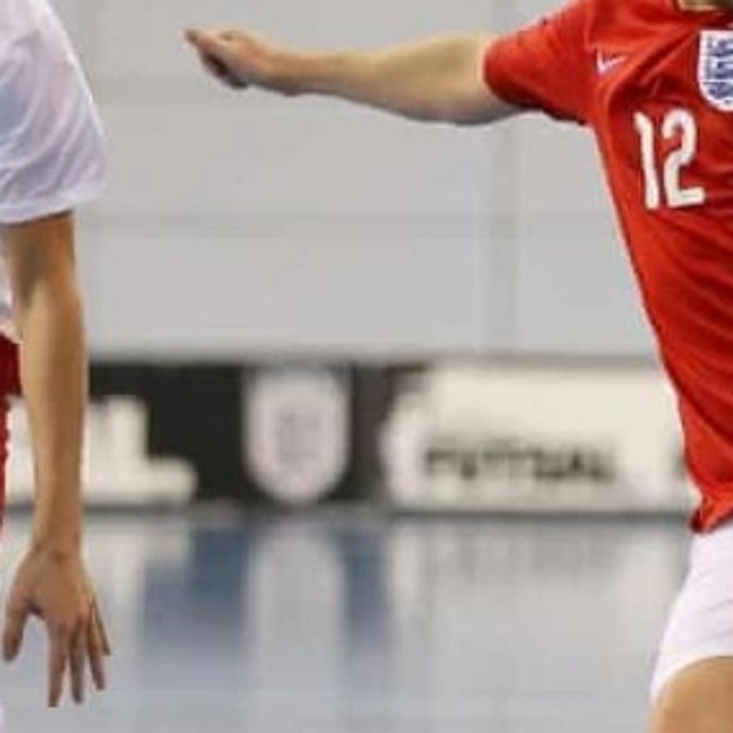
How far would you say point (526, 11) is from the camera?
34.3m

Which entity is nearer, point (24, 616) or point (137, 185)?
point (24, 616)

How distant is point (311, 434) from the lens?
3225 cm

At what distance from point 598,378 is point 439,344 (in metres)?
2.46

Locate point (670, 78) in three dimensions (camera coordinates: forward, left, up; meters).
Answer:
(8.37, -0.31, 0.29)

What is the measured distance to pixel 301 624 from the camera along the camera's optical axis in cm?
2215

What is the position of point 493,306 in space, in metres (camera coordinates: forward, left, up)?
(34.63, -0.54, 0.25)

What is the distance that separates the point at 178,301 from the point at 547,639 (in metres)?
13.4

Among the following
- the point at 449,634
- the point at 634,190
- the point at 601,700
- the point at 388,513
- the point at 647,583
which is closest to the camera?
the point at 634,190

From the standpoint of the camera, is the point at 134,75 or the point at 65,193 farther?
the point at 134,75

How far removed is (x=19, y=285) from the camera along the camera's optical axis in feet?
29.7

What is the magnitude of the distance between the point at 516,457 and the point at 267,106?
3.08 metres

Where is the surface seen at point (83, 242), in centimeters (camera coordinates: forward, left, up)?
(3487, 120, 53)

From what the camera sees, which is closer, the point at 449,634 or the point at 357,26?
the point at 449,634

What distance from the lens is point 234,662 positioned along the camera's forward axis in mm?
19950

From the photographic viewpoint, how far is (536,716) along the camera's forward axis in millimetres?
17567

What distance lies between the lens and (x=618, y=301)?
3428 cm

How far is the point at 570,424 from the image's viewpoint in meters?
32.3

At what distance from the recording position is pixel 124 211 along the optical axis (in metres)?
34.8

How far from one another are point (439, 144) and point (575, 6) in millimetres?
25687

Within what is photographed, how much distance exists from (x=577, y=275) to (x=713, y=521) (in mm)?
25992

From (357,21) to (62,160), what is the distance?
999 inches

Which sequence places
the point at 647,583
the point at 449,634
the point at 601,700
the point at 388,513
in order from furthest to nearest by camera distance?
the point at 388,513
the point at 647,583
the point at 449,634
the point at 601,700
